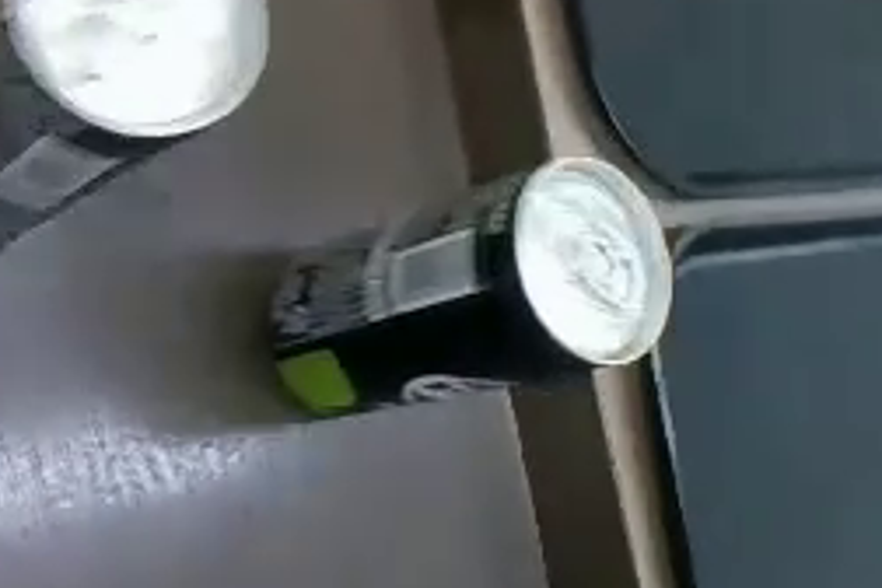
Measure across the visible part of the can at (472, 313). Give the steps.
True size ≈ 4.5 cm
Opposite edges: (446, 209), (490, 386)
Size in pixels = √((490 − 446)² + (386 − 209)²) = 182 px
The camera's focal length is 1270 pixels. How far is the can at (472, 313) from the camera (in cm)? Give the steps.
Distance from the camera = focal length × true size / size in pixels = 1270 × 4.5 / 182 = 31.4 cm
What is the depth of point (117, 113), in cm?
22.1
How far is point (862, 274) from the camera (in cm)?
62.5
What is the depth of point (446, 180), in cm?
43.3
